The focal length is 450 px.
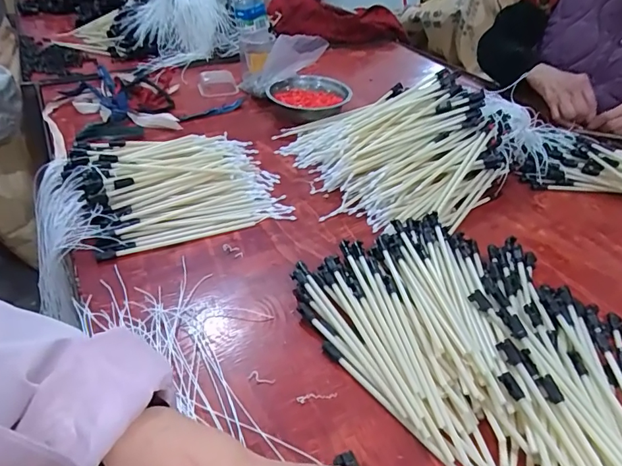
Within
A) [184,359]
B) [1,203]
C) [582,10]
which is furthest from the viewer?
[1,203]

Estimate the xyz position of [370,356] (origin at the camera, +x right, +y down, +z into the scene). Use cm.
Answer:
(5.8, 12.1, 44.3)

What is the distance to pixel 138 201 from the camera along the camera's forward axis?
58.8cm

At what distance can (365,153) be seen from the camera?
66.0 cm

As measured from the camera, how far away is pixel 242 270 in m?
0.54

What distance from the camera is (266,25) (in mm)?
981

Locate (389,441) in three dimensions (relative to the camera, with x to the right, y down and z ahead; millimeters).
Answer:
(67, 178, 387)

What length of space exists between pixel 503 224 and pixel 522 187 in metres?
0.12

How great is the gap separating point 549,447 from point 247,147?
591 mm

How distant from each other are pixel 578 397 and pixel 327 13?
112.3 centimetres

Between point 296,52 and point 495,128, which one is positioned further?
point 296,52

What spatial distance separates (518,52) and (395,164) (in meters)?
0.59

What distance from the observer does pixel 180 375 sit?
0.43m

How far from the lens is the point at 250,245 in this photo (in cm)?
58.0

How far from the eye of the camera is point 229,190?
63.9 centimetres

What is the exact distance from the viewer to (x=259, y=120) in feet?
2.88

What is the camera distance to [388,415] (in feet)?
1.33

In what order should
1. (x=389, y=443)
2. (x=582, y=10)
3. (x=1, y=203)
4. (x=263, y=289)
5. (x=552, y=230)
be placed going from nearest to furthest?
(x=389, y=443) < (x=263, y=289) < (x=552, y=230) < (x=582, y=10) < (x=1, y=203)

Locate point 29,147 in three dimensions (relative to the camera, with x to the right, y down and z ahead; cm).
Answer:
(-75.4, -22.8, 121.0)

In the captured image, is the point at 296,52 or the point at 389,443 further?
the point at 296,52

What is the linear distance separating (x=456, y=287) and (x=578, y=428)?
165 millimetres

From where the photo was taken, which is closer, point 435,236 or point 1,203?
point 435,236

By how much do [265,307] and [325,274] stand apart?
76 millimetres
